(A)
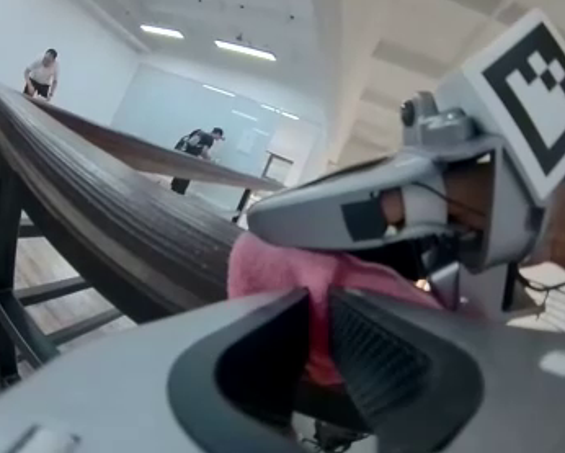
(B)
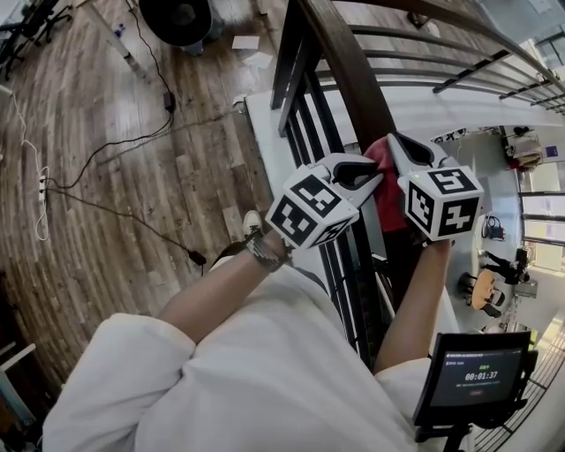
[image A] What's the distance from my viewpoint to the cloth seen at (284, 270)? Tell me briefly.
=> Estimated at 0.4 feet.
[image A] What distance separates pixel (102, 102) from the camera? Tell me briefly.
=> About 15.1 feet.
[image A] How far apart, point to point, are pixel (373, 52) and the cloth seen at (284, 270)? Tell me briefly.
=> Best guess: 13.7 feet.
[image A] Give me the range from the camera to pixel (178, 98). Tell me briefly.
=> 15.6 feet or so.
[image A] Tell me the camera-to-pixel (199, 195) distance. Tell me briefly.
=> It's roughly 15.5 feet from the lens.
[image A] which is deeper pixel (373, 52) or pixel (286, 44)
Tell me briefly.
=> pixel (286, 44)
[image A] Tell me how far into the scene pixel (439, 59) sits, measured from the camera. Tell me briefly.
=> Looks like 8.7 feet.
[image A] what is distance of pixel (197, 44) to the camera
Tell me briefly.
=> It's roughly 14.9 feet from the lens.
